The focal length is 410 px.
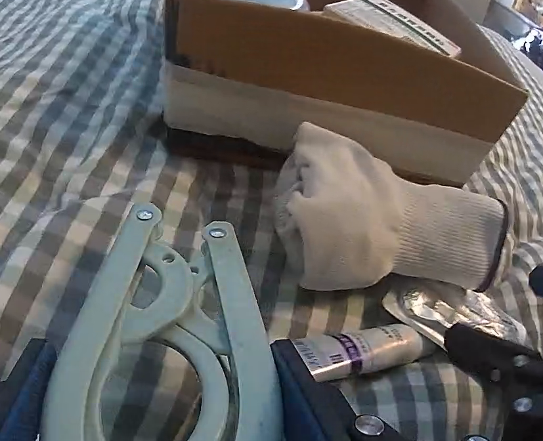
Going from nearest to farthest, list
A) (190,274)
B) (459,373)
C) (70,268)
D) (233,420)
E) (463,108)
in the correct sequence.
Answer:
(233,420) < (190,274) < (70,268) < (459,373) < (463,108)

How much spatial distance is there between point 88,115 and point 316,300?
168 millimetres

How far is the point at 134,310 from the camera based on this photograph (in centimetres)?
11.0

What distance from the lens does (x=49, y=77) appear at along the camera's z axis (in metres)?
0.222

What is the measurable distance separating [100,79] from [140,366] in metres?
0.197

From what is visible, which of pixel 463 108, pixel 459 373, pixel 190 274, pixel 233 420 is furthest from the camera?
pixel 463 108

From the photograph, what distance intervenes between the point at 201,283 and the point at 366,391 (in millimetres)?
91

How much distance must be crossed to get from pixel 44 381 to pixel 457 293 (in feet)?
0.667

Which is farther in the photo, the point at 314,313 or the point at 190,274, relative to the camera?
the point at 314,313

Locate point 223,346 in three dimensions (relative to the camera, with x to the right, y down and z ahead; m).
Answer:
(-0.013, 0.036, 0.112)

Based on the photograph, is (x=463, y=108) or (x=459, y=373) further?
(x=463, y=108)

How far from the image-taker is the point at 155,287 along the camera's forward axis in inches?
4.83

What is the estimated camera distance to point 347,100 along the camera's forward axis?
0.677 ft

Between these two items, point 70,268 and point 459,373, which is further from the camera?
point 459,373

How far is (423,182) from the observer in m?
0.263

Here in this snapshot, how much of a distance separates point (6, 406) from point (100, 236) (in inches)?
3.99

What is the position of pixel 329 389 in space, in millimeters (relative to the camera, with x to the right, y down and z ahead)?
(16, 40, 93)

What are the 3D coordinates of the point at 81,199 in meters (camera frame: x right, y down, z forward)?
(-0.087, -0.010, 0.172)

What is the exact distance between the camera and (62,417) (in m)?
0.077

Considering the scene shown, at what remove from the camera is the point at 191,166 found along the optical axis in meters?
0.224

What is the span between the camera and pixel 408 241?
192mm

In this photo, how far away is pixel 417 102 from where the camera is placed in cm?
20.8

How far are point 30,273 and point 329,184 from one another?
12.9 centimetres
